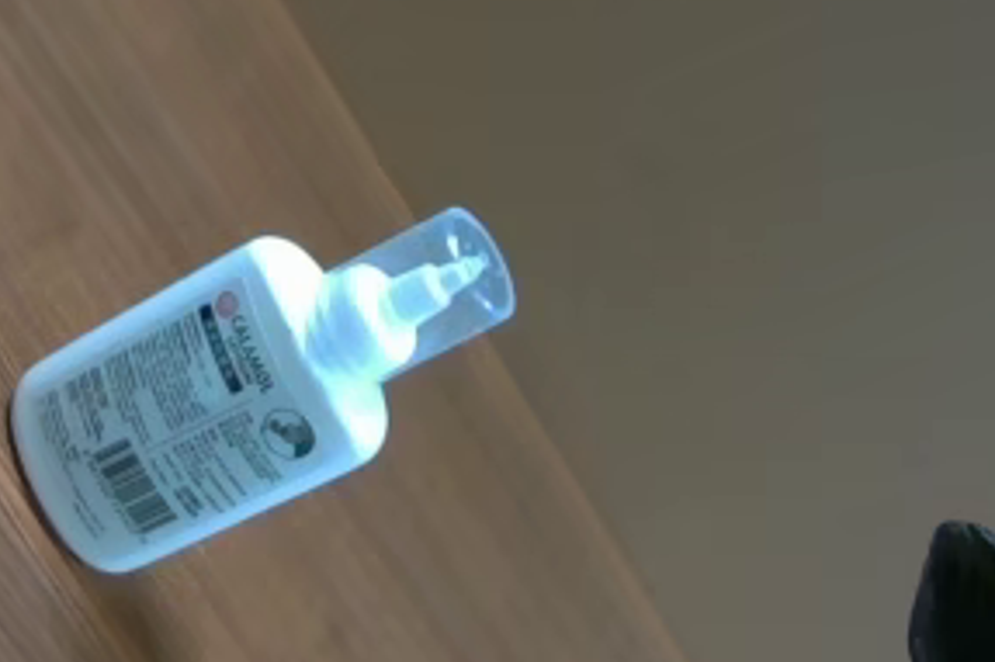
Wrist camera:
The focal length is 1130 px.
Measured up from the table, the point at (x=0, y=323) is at 0 centimetres.
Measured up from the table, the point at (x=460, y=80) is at 7 centimetres.
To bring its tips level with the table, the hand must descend 18 centimetres.
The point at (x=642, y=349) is 8 centimetres above the table.
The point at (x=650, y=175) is 13 centimetres above the table.
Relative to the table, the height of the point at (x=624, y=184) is 11 centimetres.
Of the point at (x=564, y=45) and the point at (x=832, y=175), the point at (x=832, y=175) is higher.
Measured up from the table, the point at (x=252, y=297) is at 9 centimetres.
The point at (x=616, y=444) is 3 centimetres above the table.
